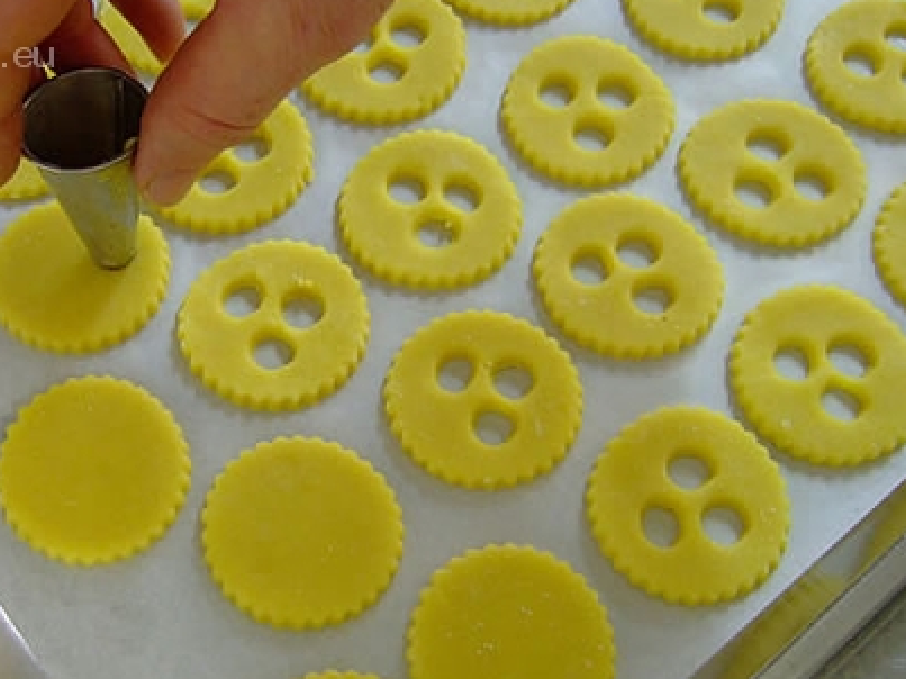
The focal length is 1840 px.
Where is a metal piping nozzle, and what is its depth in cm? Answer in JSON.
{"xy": [91, 154], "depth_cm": 43.6}
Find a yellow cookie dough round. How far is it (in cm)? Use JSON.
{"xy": [511, 650], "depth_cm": 41.6}
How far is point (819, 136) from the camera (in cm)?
49.0
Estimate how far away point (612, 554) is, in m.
0.432
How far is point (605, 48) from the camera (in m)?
0.504
